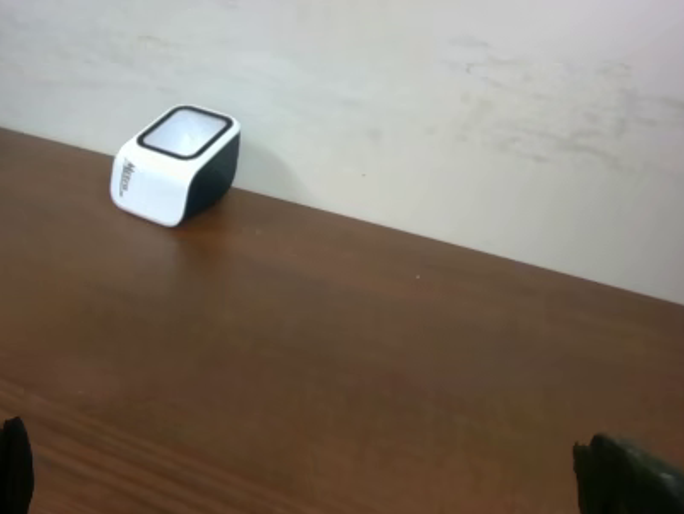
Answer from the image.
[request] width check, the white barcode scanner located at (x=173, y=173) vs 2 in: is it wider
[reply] Yes.
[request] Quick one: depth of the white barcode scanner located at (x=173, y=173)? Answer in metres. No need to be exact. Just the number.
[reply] 0.53
